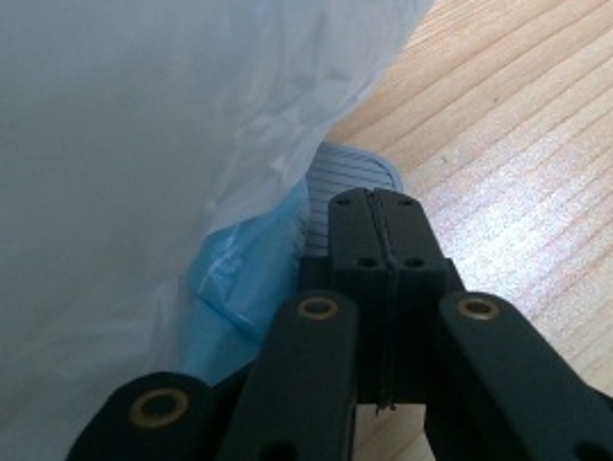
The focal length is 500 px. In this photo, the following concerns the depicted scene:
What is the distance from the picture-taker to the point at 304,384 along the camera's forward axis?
0.060 metres

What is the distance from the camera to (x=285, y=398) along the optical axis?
0.189 ft

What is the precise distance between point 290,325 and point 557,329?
0.239ft

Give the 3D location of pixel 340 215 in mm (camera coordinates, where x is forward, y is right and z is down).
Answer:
(100, 7, -3)

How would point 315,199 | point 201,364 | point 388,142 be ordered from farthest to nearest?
point 388,142 → point 315,199 → point 201,364

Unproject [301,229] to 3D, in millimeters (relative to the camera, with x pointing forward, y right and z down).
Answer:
(116, -1, 0)

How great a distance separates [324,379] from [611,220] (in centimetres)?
10.4

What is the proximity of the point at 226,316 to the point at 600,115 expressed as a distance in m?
0.125

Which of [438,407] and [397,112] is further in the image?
[397,112]

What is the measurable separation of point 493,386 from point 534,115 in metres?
0.116

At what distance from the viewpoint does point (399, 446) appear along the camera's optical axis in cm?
10.2

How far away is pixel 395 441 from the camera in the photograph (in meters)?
0.103

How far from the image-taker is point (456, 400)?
6.9 cm

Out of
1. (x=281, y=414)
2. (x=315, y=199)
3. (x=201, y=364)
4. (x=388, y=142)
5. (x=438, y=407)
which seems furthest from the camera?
(x=388, y=142)

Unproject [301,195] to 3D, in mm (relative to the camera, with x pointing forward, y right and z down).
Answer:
(121, -1, -9)

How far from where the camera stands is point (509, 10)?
0.177 metres

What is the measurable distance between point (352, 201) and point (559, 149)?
7.4 cm

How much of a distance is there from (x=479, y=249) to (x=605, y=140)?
0.055 m

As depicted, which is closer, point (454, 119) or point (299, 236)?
point (299, 236)

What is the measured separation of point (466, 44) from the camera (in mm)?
169

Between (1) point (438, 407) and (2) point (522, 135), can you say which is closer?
(1) point (438, 407)

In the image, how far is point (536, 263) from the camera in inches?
4.76

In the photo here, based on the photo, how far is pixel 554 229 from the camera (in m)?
0.126
